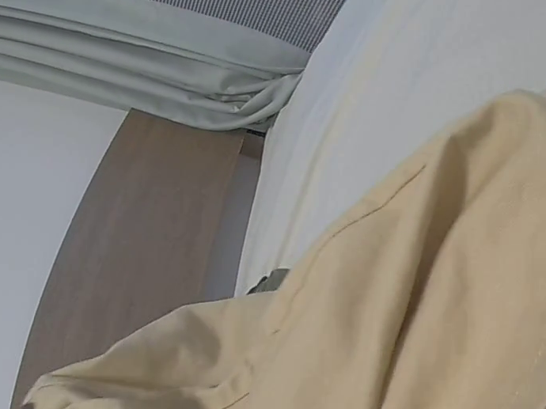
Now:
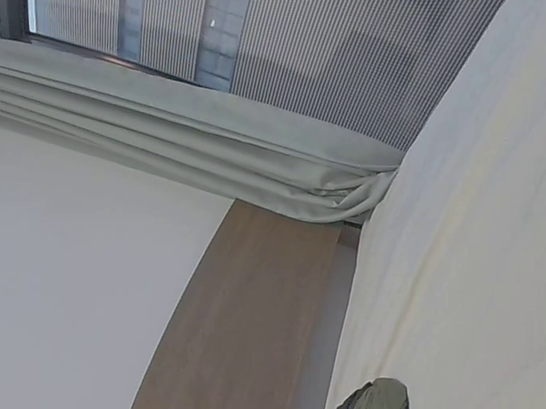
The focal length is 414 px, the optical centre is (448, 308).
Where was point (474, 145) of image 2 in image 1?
[376, 23]
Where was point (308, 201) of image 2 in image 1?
[207, 107]
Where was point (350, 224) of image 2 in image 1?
[253, 132]
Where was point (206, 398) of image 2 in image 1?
[105, 320]
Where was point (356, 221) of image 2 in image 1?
[259, 129]
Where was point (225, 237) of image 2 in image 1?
[119, 150]
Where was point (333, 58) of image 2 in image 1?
out of view
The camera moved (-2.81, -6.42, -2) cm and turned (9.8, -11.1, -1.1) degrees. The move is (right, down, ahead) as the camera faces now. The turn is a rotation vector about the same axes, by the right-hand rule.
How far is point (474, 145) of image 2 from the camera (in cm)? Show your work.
In image 1: (376, 23)
Lens distortion: too large to triangulate
Depth by eye: about 61.9 cm
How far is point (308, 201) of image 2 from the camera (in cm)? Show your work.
In image 1: (207, 107)
Lens distortion: too large to triangulate
Depth by eye: about 126.5 cm
